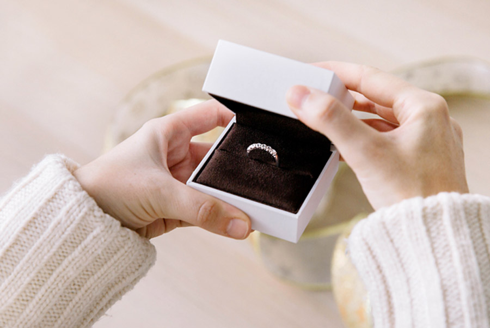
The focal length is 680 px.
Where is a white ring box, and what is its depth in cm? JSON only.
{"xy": [268, 101], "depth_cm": 33.4}
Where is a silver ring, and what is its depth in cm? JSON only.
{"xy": [264, 149], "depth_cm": 37.8}
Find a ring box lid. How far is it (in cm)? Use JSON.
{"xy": [264, 79], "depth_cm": 33.2}
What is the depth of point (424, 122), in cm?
31.8
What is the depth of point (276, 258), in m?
0.474
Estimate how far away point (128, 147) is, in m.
0.366
